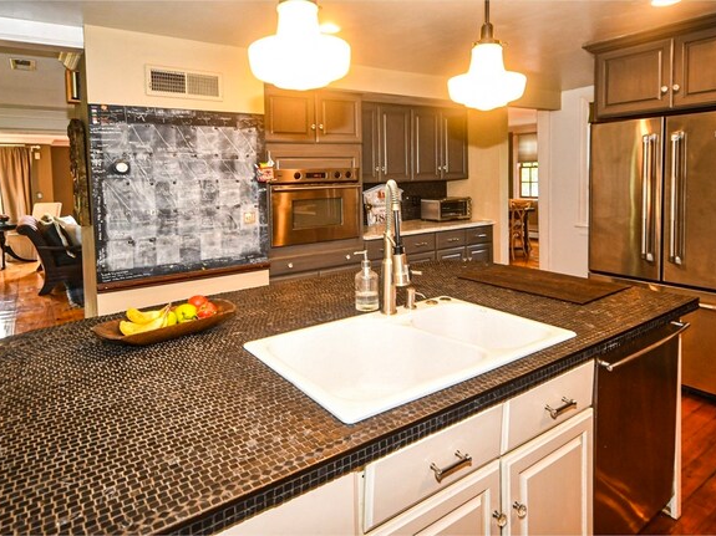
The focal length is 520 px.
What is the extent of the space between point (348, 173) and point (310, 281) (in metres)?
1.73

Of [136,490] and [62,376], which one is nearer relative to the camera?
[136,490]

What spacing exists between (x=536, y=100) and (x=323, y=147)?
7.14ft

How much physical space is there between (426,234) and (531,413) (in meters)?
3.35

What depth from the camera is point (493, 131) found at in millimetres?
5188

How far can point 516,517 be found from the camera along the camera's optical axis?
1.32 meters

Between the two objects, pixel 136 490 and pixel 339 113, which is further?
pixel 339 113

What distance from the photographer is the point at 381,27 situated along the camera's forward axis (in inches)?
115

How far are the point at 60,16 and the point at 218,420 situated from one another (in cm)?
259

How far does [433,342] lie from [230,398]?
0.67 m

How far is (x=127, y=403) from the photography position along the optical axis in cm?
110

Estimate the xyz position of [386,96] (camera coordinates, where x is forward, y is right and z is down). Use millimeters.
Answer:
(4072, 225, -1349)

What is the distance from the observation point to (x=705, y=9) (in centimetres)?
272

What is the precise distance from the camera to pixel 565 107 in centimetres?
496

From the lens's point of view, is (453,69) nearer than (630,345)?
No

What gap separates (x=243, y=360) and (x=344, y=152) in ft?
9.11

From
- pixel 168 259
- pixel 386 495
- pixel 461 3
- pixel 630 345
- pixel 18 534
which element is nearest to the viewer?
pixel 18 534

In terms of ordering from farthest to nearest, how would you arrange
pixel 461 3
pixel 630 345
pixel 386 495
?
1. pixel 461 3
2. pixel 630 345
3. pixel 386 495

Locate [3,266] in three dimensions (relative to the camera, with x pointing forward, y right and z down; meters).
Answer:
(9.11, -6.19, -0.02)

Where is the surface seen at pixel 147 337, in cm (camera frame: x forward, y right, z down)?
(148, -60, 20)

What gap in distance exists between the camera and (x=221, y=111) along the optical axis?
3.25 metres

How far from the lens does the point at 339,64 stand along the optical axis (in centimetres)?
142

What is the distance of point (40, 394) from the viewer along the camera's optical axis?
1163mm
